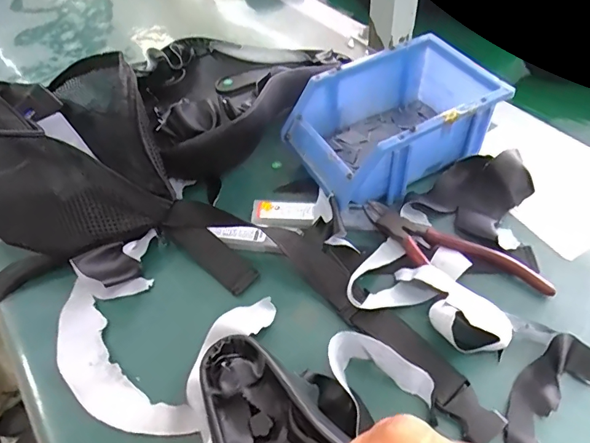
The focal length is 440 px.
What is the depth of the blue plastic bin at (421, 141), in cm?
42.5
